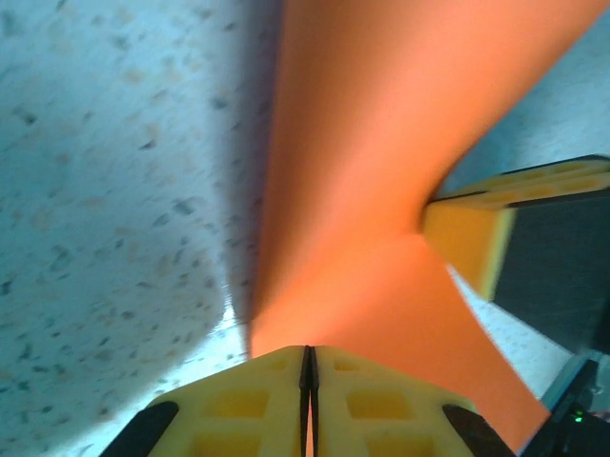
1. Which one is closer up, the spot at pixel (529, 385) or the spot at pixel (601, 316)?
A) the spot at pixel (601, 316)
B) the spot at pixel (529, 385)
A)
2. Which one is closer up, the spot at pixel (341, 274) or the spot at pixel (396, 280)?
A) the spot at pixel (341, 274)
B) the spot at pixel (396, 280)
A)
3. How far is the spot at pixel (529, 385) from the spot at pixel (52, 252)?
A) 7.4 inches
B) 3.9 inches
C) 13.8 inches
C)
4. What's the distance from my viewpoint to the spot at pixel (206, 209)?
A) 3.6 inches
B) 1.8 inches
A)
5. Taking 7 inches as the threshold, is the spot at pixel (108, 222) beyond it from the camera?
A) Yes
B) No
B)
